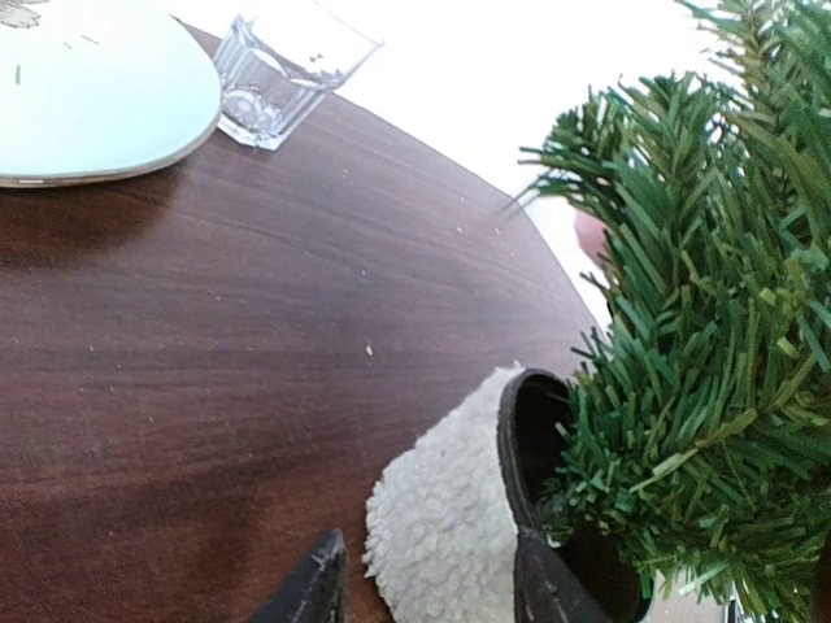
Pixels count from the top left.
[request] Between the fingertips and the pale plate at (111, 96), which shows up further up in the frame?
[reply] The pale plate at (111, 96).
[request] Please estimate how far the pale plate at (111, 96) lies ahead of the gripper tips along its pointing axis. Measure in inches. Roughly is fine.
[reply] Roughly 4 in.
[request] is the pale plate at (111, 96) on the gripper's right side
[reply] No.
